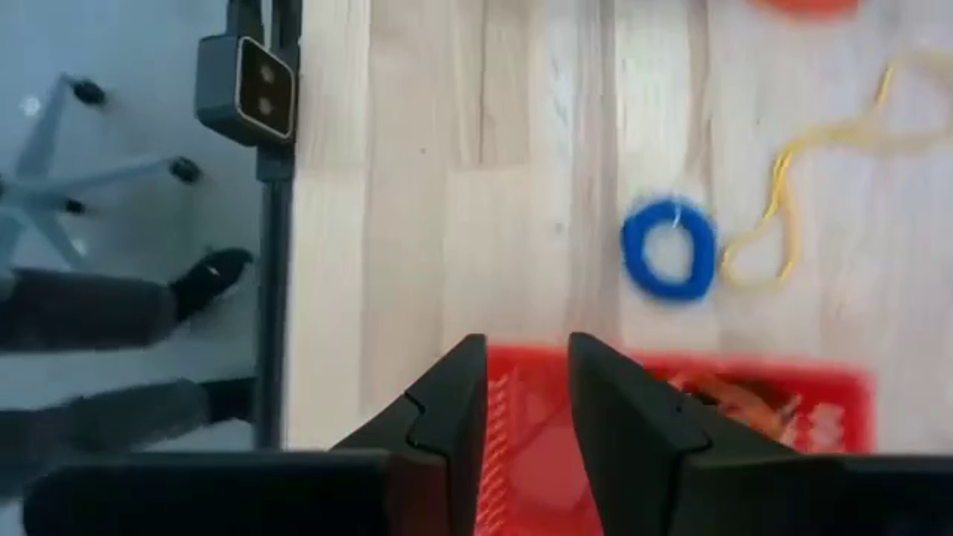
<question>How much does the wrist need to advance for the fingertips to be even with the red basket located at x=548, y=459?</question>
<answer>4in or so.</answer>
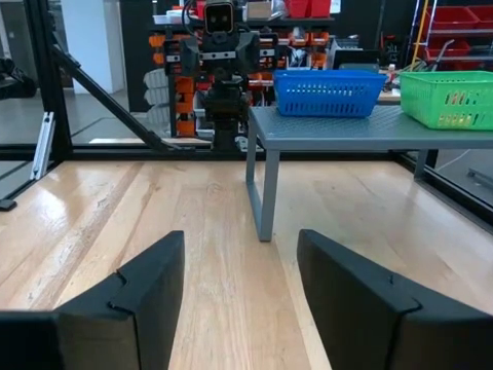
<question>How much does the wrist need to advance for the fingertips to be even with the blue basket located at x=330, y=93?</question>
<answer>15in or so.</answer>
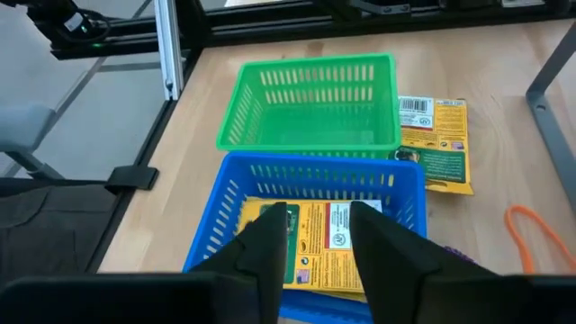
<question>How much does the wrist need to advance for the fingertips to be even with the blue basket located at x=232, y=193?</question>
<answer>5in or so.</answer>
